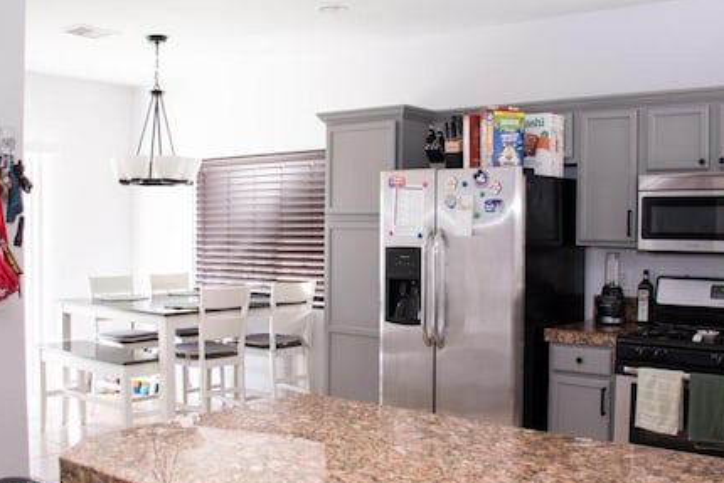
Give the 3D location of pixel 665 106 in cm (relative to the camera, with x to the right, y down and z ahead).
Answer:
(153, -68, 398)

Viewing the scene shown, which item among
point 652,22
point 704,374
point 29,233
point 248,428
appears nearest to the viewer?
point 248,428

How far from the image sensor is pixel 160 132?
7187 mm

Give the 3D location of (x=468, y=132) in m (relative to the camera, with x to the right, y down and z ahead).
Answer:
(0.57, -0.58, 4.23)

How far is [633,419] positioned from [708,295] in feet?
2.65

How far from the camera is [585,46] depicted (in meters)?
4.62

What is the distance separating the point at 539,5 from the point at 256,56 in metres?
2.38

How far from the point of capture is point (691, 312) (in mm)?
4104

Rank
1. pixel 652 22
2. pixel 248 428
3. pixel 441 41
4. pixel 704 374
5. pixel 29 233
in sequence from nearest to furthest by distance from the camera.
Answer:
1. pixel 248 428
2. pixel 704 374
3. pixel 652 22
4. pixel 441 41
5. pixel 29 233

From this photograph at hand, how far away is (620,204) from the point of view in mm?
4155

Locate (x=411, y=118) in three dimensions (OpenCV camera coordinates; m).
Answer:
(0.30, -0.73, 4.74)

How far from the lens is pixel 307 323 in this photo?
18.8 ft

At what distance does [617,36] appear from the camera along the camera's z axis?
4.50 m

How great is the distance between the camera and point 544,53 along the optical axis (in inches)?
188

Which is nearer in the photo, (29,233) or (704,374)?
(704,374)

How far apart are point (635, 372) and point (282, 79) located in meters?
3.59

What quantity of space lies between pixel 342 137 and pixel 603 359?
81.0 inches

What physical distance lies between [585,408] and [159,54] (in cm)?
398

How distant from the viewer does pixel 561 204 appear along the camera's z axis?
425cm

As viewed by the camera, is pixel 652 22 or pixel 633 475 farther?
pixel 652 22

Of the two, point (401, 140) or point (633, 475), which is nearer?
point (633, 475)

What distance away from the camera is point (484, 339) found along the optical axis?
402 cm

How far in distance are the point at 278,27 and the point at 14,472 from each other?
3018 mm
